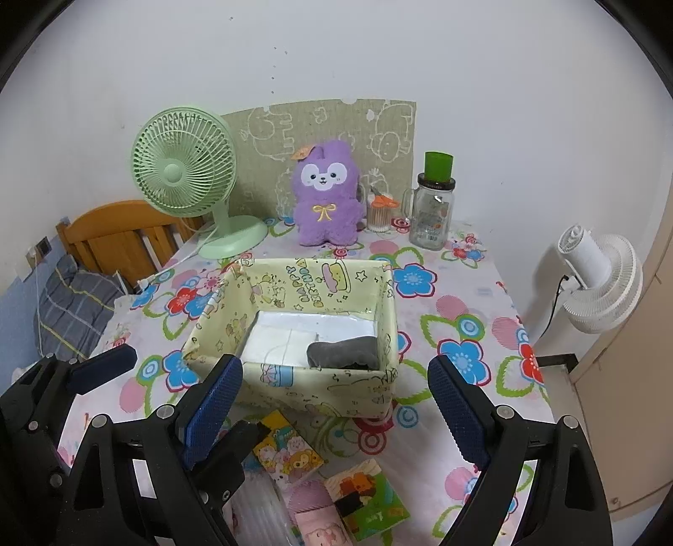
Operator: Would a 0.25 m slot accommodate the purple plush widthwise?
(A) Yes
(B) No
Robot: (A)
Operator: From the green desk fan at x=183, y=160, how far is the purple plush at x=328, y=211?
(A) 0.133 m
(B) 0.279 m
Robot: (B)
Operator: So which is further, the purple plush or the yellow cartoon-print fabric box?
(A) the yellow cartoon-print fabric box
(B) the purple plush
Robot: (B)
